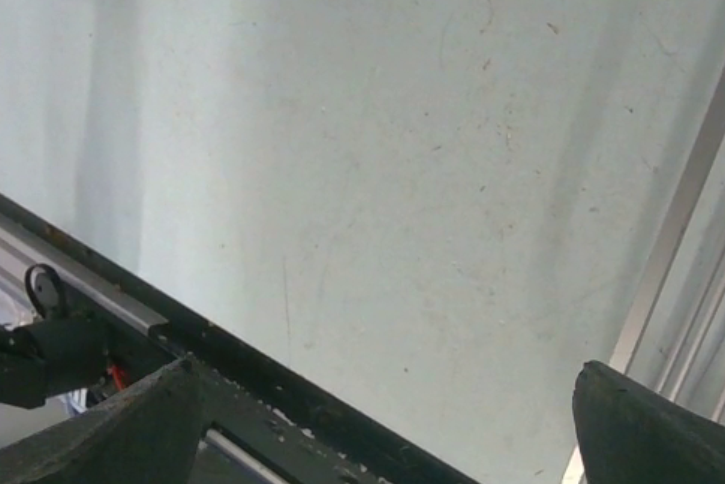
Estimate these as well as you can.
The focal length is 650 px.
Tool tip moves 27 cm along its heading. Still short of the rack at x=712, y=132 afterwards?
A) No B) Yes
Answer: A
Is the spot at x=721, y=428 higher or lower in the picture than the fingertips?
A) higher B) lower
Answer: B
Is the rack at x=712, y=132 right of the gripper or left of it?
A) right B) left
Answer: A
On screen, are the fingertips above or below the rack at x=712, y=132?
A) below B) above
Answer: A
